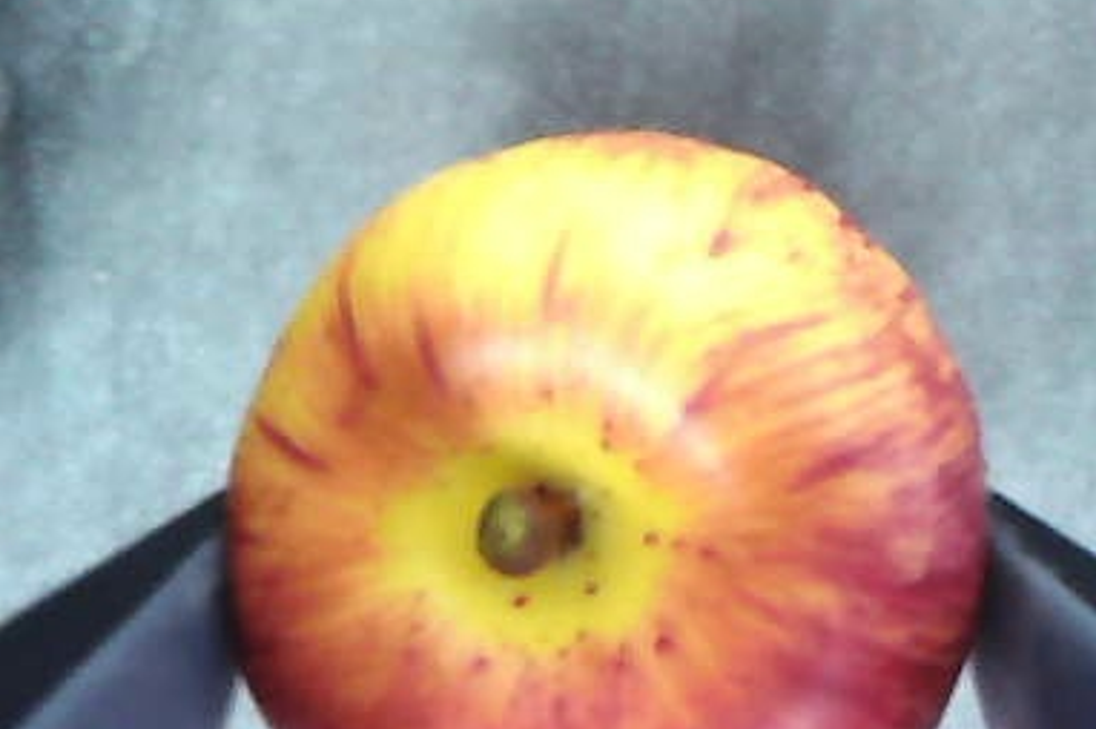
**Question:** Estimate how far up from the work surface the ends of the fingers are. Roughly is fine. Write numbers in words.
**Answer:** Three centimetres

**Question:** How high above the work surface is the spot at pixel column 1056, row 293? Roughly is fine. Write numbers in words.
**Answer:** Zero centimetres

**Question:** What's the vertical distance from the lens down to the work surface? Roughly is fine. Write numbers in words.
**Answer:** Seventeen centimetres

